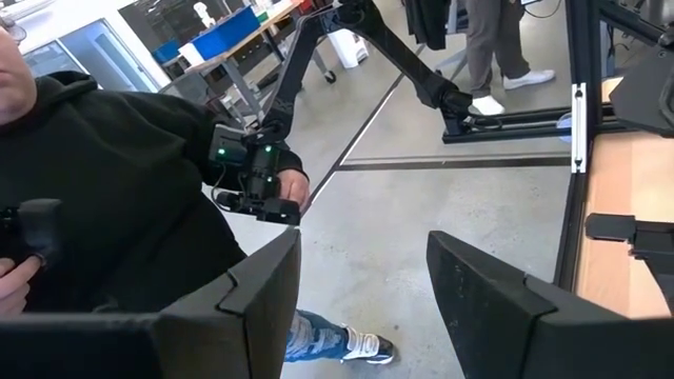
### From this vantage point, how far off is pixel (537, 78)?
roughly 7.5 feet

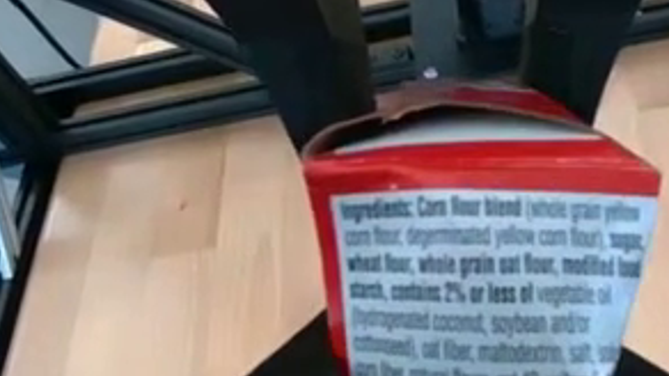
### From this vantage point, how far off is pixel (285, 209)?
roughly 1.6 feet

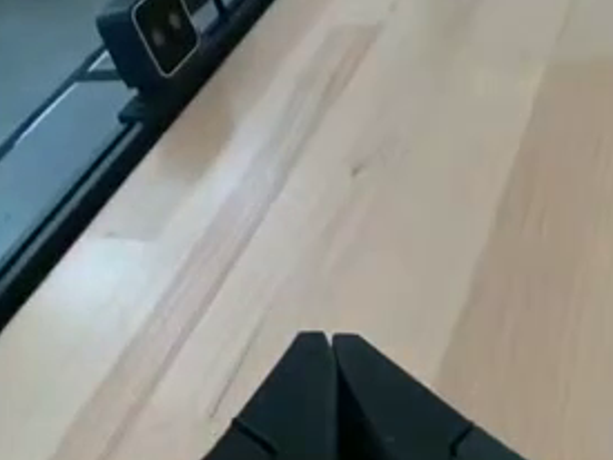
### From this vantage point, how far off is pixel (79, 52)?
roughly 9.1 feet

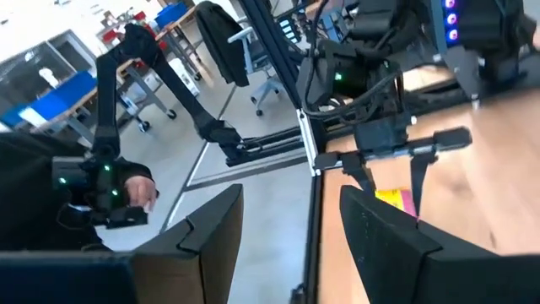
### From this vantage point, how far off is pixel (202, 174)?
roughly 8.5 feet

